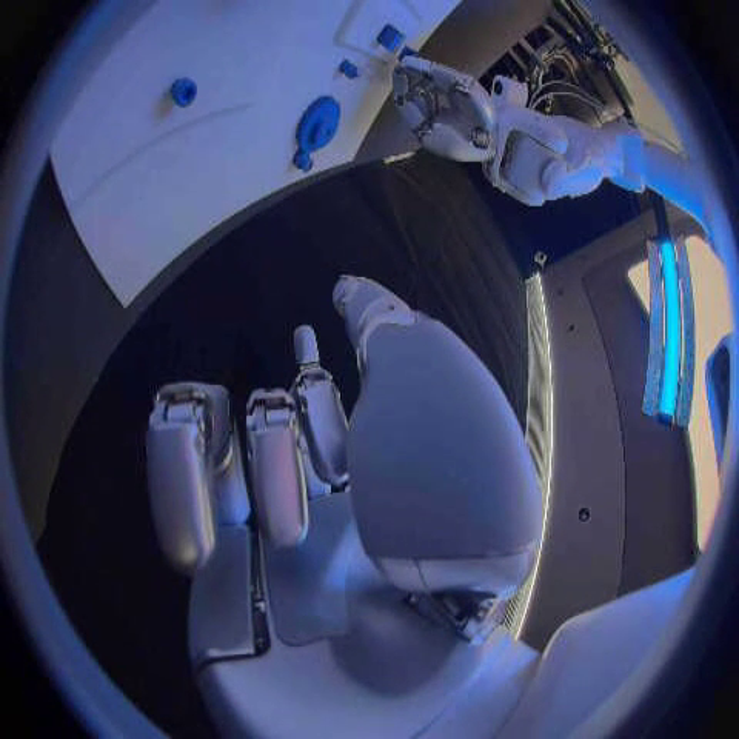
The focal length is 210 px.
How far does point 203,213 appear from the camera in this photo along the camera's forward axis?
143mm

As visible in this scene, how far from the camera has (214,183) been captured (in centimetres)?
13.0

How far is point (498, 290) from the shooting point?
1437 millimetres

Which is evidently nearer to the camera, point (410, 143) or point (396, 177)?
point (410, 143)

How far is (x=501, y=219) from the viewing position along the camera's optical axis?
198.6cm

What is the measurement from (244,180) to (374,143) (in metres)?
0.294

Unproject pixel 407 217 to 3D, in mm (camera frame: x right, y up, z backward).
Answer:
(231, 643, -970)

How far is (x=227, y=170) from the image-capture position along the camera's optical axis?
0.130m

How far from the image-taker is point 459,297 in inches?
41.96

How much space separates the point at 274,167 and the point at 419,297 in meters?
0.771

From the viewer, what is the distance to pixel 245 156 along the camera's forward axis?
136 millimetres

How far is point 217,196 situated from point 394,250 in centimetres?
81.5

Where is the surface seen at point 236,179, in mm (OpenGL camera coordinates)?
(-126, 151, -149)

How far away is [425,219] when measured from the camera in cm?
106.9

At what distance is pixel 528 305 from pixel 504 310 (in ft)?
3.082

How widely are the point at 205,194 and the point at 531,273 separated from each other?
3269 millimetres

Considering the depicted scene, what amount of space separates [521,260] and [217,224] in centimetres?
312.9

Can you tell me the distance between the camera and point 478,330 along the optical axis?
1.110 meters

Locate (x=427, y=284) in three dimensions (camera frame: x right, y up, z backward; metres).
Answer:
(0.301, 0.325, -0.922)

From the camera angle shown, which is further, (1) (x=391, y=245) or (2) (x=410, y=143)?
(1) (x=391, y=245)
